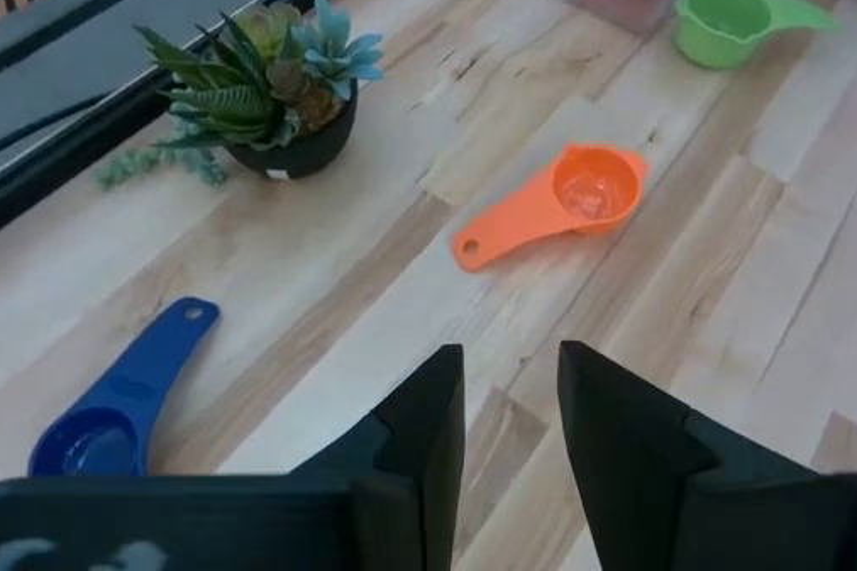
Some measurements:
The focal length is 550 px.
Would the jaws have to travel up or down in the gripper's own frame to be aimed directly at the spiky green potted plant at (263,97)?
up

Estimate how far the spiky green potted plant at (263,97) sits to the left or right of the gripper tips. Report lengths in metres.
left by 0.123

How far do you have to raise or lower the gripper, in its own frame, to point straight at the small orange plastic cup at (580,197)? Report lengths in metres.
down by 0.026

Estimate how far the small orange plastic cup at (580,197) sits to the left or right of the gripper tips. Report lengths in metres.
right by 0.073

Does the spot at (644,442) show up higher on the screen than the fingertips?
no

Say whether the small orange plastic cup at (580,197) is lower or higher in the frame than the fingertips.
higher

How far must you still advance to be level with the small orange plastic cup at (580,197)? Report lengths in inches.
11.1

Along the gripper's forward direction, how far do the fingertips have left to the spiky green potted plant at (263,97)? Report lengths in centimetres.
23.0

